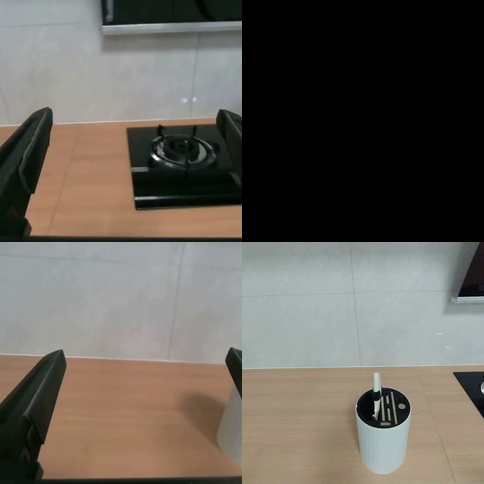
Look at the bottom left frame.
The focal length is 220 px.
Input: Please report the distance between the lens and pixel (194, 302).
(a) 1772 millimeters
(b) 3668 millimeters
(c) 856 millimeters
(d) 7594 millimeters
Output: c
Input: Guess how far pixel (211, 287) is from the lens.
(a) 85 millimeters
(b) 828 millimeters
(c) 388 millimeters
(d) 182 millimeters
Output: b
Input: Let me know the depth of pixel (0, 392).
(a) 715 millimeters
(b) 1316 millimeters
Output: a
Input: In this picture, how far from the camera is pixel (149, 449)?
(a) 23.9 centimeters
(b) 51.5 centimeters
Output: b
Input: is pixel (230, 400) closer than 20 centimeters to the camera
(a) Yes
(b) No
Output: b
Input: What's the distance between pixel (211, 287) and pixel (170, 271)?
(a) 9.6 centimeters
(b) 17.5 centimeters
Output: b
